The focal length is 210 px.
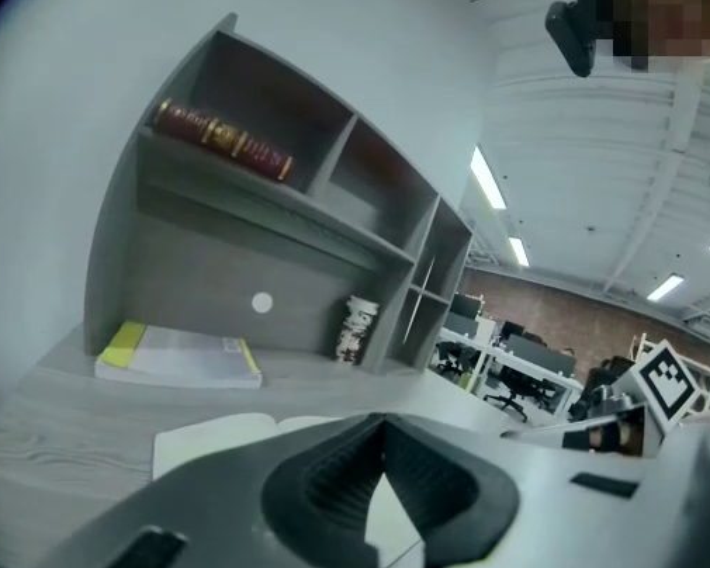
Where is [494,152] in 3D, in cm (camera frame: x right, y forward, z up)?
(148.5, 190.5, 152.5)

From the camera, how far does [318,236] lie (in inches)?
20.02

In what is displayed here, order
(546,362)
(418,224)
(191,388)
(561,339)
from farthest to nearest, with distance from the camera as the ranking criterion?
(561,339) > (546,362) > (418,224) > (191,388)

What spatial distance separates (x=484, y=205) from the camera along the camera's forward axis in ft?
9.303

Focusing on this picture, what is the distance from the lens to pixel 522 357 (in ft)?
5.999

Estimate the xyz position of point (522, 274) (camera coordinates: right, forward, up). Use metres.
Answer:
(3.666, 3.864, 0.293)

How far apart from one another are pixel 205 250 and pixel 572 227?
394.6 cm

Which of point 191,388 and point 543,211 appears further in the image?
point 543,211

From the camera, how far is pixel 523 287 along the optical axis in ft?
12.598

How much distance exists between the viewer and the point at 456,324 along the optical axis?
2.471 meters

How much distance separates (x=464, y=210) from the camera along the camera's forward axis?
320.8 cm

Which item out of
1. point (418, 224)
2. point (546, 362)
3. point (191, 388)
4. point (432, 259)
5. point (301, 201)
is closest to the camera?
point (191, 388)

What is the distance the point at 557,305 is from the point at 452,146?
463.0 centimetres

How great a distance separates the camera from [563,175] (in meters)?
1.585

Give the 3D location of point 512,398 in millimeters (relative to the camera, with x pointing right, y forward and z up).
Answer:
(2068, 2097, -1499)

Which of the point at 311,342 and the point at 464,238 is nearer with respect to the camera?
the point at 311,342

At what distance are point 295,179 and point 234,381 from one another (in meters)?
0.420

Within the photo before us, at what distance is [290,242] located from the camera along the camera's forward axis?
496 mm

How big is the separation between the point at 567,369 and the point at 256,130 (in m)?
2.830

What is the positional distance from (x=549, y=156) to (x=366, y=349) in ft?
8.652

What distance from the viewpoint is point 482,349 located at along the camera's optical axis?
2.096m

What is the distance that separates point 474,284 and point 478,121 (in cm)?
447.2

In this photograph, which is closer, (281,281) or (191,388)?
(191,388)
